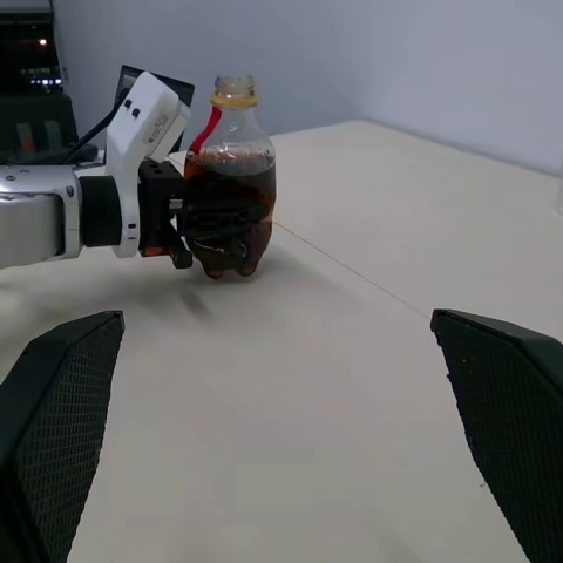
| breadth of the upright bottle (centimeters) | 7.0 |
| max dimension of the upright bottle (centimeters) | 14.3 |
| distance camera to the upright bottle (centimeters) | 33.3 |
